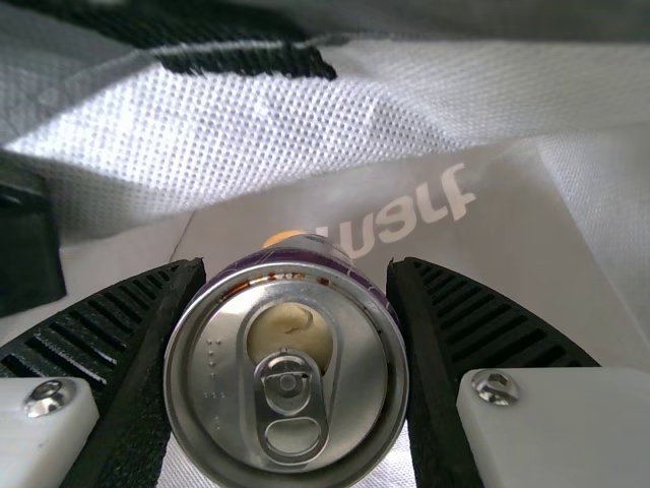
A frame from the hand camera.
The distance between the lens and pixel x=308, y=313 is 90 millimetres.
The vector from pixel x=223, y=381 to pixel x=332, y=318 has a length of 27 millimetres.
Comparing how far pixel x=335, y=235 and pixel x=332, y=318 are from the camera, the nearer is pixel x=332, y=318.
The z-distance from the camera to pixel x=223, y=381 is 87 millimetres.
